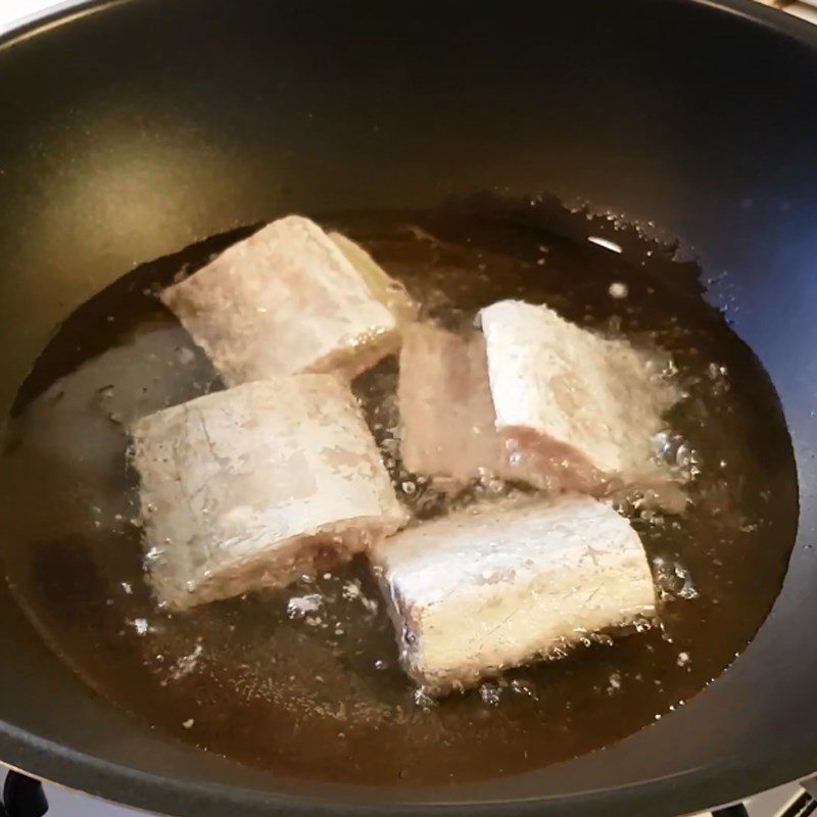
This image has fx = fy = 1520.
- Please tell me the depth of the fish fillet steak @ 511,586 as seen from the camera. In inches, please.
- About 15.9 in
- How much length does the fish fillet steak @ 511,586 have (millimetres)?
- About 70 mm
